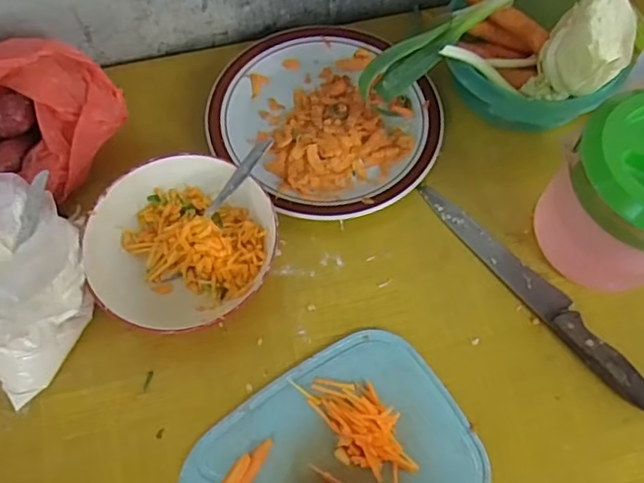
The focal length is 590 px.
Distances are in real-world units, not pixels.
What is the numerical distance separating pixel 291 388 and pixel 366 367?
2.75 inches

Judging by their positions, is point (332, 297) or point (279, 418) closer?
point (279, 418)

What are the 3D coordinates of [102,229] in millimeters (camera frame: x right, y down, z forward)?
(-204, -11, 547)

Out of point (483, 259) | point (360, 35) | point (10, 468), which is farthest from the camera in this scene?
point (360, 35)

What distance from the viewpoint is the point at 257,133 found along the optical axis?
2.061ft

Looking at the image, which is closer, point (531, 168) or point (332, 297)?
point (332, 297)

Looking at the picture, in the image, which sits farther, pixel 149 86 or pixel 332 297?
pixel 149 86

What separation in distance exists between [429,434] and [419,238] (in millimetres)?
189

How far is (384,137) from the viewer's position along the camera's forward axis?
0.618 meters

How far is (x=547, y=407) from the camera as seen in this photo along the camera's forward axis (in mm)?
523

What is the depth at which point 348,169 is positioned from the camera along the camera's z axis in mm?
607

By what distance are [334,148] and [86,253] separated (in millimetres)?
260

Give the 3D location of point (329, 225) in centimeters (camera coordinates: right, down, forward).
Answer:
(0.7, -1.6, 59.7)

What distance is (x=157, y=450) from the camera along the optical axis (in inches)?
19.87

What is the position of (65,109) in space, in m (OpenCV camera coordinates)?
(-0.245, -0.126, 0.564)

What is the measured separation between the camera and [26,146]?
0.593 meters

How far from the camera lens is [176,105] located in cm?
69.6

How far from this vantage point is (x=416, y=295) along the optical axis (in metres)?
0.569

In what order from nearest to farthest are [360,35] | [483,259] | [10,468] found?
[10,468], [483,259], [360,35]

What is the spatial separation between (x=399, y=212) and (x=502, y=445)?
0.240 m

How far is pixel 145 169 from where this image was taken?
0.569 meters

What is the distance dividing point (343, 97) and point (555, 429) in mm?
388

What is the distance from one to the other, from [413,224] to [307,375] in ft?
0.615
